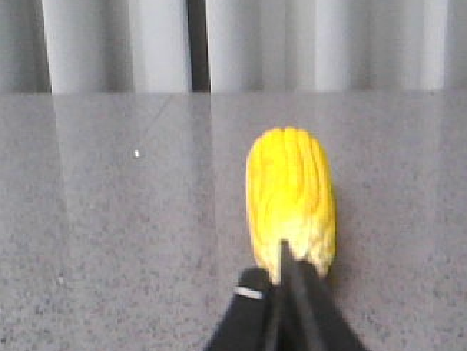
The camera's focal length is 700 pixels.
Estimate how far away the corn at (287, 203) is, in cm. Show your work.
Physical size: about 4.6 cm
Edges: (246, 209), (333, 198)
Apparent size = sqrt((333 - 246)^2 + (209 - 198)^2) = 88 px
Depth = focal length * physical size / apparent size = 700 * 4.6 / 88 = 36.6 cm
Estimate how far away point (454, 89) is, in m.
0.739
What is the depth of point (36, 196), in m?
0.483
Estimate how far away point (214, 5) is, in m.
0.734
